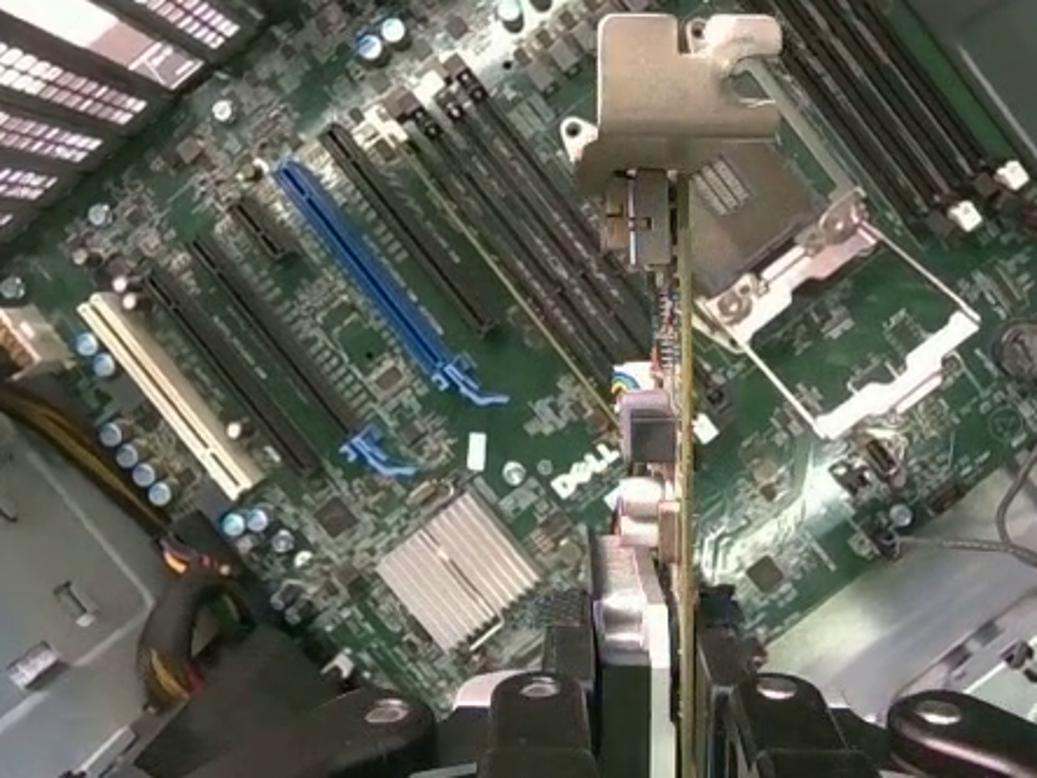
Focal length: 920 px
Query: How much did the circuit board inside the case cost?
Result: Can't tell from the photo.
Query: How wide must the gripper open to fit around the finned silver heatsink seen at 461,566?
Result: ~4.5 centimeters
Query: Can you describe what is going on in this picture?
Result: A dark gripper holds an expansion card with a metal bracket, seen edge-on, above a green circuit board inside a computer case. The board has several long slots, including a blue one and a cream one, along with a finned metal heatsink. Bundled cables run along the left side, and a perforated metal panel is at the upper left.
